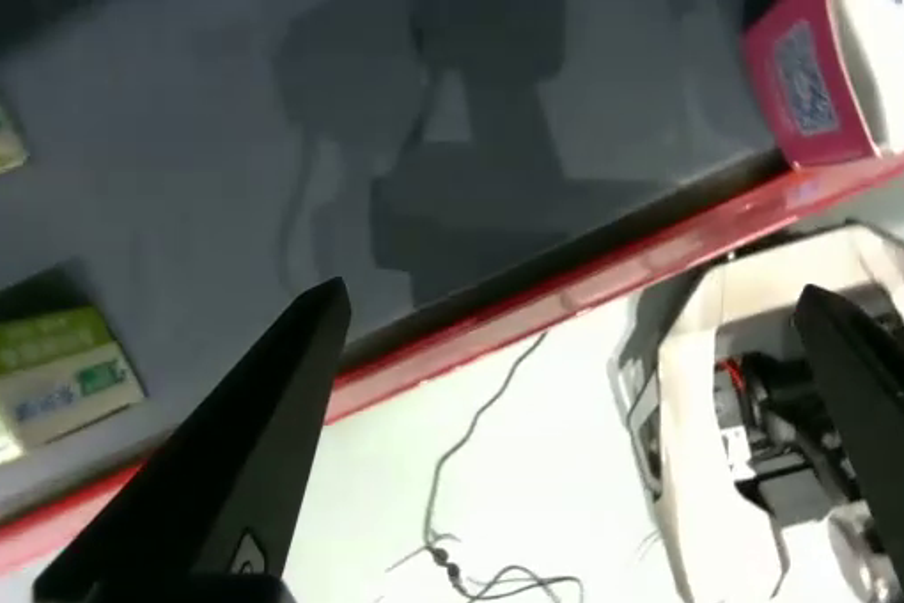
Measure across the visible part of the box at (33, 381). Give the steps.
Physical size: about 4.0 cm
Edges: (10, 322), (57, 438)
Size in pixels = sqrt((57 - 10)^2 + (438 - 322)^2) = 125 px
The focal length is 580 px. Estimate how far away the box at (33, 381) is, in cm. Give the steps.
Depth = focal length * physical size / size in pixels = 580 * 4.0 / 125 = 18.6 cm
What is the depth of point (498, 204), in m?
0.19
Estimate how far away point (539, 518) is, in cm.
119.4
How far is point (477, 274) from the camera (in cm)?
19.2
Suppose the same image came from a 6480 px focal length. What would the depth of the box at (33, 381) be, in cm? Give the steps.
Depth = focal length * physical size / size in pixels = 6480 * 4.0 / 125 = 207.4 cm
